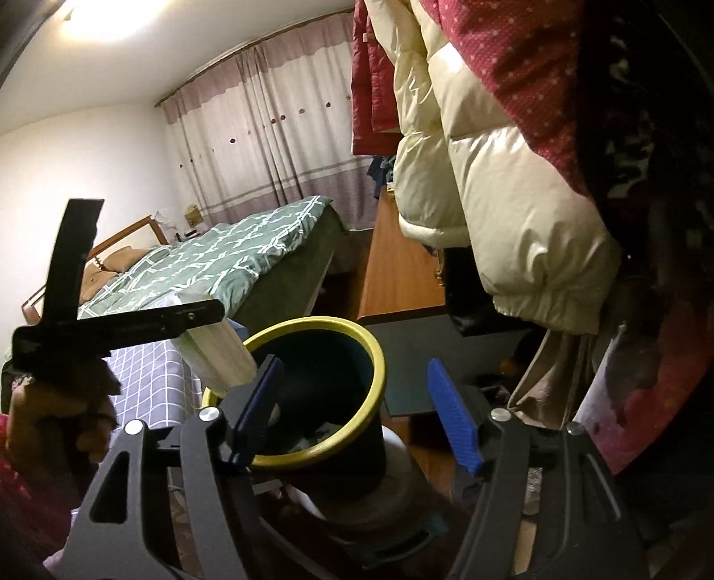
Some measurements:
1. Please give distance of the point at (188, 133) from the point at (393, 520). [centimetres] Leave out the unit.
390.7
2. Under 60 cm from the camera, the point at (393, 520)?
Yes.
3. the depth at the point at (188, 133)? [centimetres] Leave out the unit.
256.0
